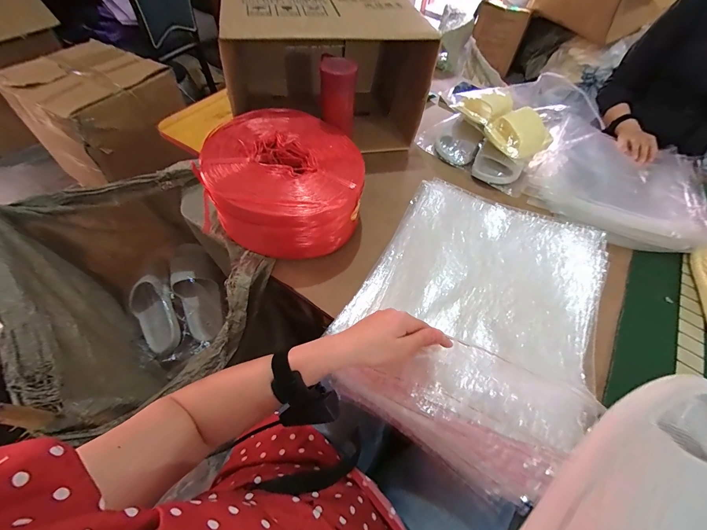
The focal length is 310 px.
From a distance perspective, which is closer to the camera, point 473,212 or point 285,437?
point 285,437

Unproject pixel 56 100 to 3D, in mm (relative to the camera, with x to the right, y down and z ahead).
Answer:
(-1087, -604, 1120)

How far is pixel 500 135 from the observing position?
2.230 feet

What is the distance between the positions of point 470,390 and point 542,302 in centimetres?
20.2

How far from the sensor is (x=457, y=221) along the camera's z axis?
1.847ft

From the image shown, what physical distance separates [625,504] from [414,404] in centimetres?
22.9

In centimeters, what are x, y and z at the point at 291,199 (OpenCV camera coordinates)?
(-10.0, -10.6, 49.2)

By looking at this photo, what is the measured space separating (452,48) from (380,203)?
2.661 ft

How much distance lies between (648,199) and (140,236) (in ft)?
4.23

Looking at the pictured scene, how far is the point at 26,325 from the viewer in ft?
1.63

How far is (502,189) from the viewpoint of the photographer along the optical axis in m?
0.71

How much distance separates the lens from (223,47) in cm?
52.8

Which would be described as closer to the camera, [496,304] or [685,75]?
[496,304]

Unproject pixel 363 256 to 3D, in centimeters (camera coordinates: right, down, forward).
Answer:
(2.3, -2.0, 74.0)

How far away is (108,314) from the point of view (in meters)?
0.72

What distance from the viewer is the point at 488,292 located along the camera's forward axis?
0.49 m

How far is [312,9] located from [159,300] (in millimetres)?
752

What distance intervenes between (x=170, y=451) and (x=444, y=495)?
1.277 ft

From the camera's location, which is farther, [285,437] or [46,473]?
[285,437]

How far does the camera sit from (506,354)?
0.44 m

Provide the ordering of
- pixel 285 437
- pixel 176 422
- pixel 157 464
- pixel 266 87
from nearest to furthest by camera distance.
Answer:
pixel 157 464 < pixel 176 422 < pixel 285 437 < pixel 266 87

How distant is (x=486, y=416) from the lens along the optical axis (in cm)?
38.0

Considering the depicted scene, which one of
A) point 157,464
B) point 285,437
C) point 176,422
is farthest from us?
point 285,437
